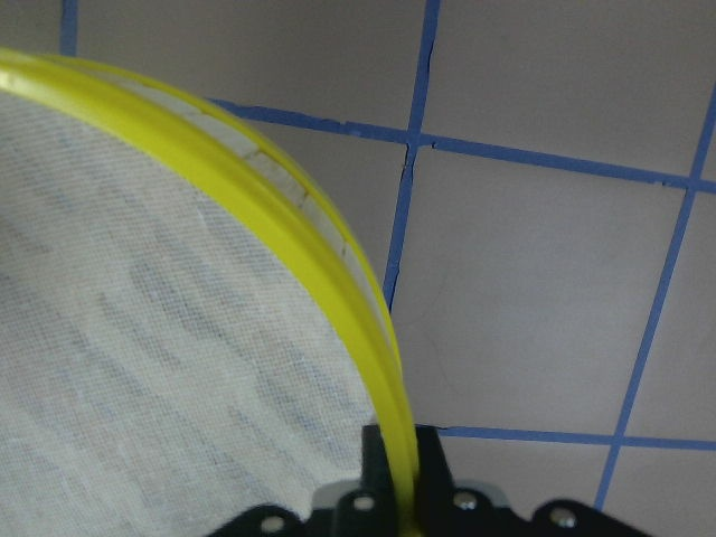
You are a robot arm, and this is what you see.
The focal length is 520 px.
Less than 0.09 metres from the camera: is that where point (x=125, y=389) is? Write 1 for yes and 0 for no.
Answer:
0
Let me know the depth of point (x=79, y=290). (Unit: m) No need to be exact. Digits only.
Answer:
0.16
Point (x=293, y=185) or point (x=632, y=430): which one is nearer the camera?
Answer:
point (x=293, y=185)
